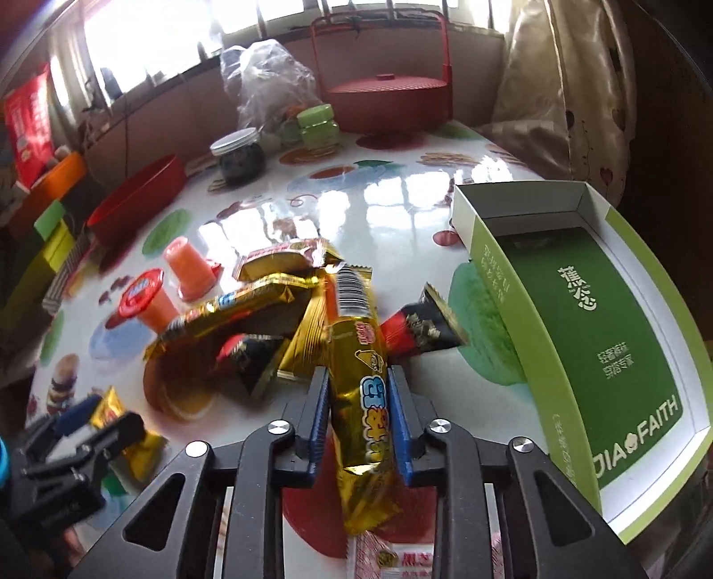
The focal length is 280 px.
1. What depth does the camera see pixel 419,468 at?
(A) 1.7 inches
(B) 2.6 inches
B
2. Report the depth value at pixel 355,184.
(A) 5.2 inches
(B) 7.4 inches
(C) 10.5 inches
C
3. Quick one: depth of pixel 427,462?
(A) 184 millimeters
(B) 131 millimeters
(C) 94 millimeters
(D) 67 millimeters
D
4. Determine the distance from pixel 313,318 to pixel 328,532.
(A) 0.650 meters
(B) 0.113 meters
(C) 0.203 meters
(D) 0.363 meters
B
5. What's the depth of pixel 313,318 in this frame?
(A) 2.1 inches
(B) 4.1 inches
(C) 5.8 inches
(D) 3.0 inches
C
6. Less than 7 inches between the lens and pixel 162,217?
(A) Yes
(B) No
B
